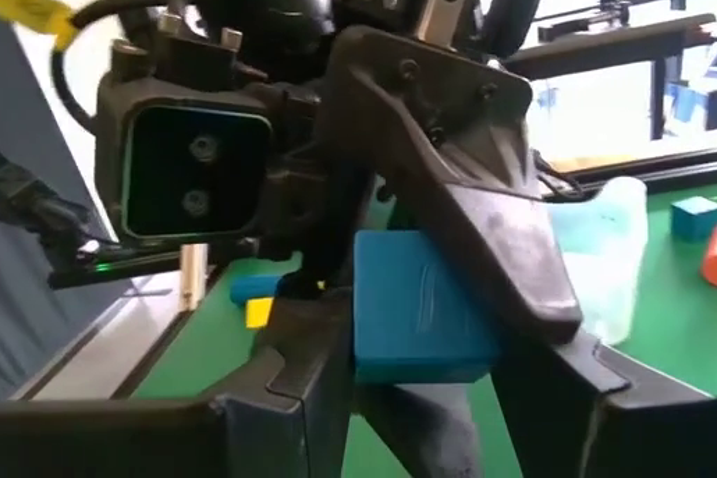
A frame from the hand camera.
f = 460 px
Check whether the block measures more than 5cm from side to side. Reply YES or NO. NO.
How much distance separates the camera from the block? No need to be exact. 9cm.
